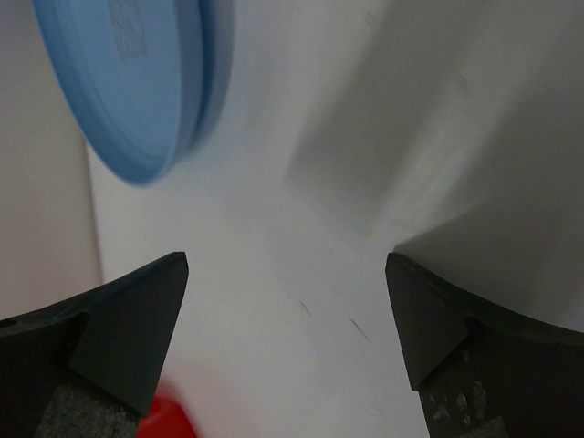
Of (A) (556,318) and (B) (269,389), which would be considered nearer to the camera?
(A) (556,318)

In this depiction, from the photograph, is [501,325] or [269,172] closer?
[501,325]

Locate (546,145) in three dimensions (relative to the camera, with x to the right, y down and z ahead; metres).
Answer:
(0.069, -0.020, 0.100)

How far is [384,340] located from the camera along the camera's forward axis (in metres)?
0.168

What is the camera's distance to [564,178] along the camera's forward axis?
0.326 feet

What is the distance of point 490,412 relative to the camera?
72 mm

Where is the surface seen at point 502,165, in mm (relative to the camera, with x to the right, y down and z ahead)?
(62, -16, 110)

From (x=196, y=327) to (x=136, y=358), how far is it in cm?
24.3

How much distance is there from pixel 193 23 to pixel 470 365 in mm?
167

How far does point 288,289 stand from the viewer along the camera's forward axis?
20.9 centimetres

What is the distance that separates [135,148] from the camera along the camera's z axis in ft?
0.877

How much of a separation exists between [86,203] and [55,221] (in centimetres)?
4.0

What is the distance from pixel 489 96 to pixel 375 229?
0.217ft

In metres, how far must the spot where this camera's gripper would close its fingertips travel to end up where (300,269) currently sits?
0.048

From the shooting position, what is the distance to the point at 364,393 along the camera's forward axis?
0.629 ft

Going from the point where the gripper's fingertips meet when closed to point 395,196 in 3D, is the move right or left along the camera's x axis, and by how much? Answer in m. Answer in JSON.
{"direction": "right", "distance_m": 0.043}

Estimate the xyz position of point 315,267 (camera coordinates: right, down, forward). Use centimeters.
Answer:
(0.8, 2.7, 18.7)

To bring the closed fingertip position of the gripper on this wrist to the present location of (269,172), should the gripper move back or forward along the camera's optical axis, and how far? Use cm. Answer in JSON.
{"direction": "forward", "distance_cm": 4.0}

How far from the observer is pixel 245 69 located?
0.178m

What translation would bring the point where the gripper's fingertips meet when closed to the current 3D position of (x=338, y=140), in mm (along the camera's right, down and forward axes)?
(22, -51, 2)

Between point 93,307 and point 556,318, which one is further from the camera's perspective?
point 556,318

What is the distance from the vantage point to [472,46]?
0.346 feet

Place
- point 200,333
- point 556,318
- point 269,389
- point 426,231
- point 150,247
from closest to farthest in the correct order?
1. point 556,318
2. point 426,231
3. point 269,389
4. point 200,333
5. point 150,247

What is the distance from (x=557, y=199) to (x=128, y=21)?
25.9 centimetres

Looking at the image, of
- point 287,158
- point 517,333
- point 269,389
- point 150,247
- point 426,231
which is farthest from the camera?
point 150,247

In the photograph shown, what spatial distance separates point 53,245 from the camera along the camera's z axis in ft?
1.471
